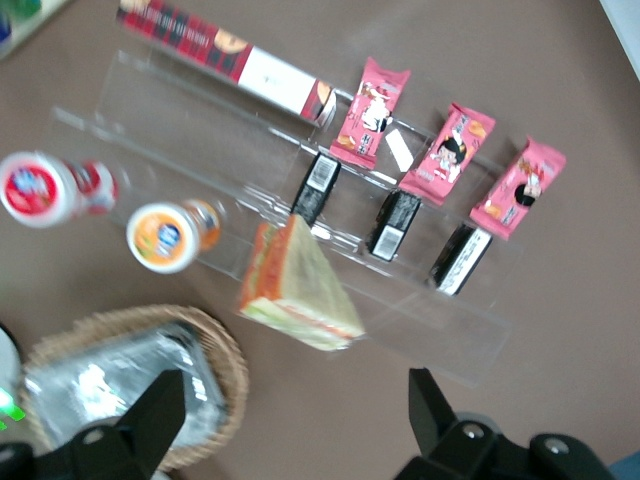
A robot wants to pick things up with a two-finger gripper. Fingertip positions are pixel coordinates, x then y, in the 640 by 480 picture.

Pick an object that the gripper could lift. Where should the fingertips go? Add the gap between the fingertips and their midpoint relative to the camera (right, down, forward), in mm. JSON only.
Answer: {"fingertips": [[159, 191], [192, 273]], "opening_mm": 77, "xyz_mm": [-131, -7, 339]}

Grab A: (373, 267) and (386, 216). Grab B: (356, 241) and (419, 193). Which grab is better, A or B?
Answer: B

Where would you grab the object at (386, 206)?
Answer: [[367, 213], [410, 233]]

